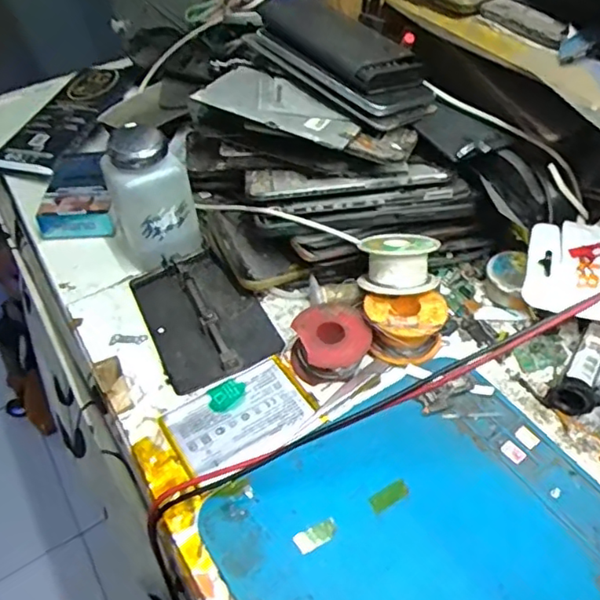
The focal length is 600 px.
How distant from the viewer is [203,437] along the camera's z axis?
14.16 inches

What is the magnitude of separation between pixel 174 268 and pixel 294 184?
11.3 centimetres

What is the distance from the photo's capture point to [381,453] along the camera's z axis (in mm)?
354

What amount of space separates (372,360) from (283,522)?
0.124 m

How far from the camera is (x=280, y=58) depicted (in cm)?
46.8

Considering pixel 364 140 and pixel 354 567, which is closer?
pixel 354 567

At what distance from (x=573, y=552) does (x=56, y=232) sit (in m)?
0.443

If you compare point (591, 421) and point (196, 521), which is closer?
point (196, 521)

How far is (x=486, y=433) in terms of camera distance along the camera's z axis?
359mm

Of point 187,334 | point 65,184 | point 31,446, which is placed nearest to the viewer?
point 187,334

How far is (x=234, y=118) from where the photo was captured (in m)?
0.450

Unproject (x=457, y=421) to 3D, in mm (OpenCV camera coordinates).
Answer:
(96, 74, 364)

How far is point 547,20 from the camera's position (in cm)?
38.2

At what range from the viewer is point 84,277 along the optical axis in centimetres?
47.7

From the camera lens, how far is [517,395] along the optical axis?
379 mm

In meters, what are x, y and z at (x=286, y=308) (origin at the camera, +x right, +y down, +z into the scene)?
(-0.010, 0.006, 0.439)

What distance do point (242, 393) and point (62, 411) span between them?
0.943 feet

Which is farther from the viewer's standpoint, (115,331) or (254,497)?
(115,331)

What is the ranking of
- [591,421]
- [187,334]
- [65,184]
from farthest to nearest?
[65,184]
[187,334]
[591,421]

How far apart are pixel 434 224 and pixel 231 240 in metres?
0.149

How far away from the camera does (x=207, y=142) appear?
19.06 inches

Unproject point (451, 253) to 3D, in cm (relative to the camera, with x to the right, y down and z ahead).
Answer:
(11.6, -3.6, 45.6)
